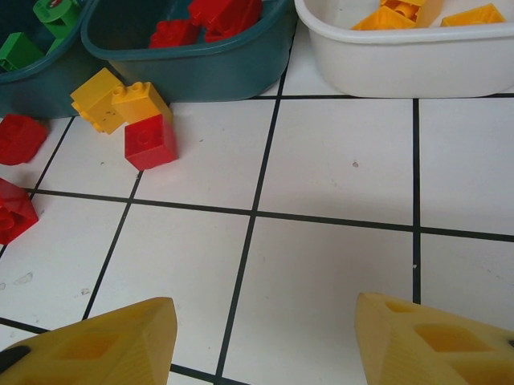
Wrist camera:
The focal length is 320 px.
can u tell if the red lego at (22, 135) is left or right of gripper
Easy: left.

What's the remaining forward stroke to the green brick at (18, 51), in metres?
It's 0.289 m.

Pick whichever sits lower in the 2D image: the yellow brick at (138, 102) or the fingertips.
The fingertips are lower in the 2D image.

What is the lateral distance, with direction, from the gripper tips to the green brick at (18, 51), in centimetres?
Roughly 25.0 cm left.

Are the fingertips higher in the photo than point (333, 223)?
No.

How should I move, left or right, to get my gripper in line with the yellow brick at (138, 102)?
It's left for the yellow brick at (138, 102).

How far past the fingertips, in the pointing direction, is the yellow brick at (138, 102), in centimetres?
Estimated 17.5 cm.

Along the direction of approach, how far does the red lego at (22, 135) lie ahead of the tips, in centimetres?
About 20.1 cm, forward only.

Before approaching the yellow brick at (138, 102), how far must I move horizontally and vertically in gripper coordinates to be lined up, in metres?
Go 0.091 m left and 0.030 m up.

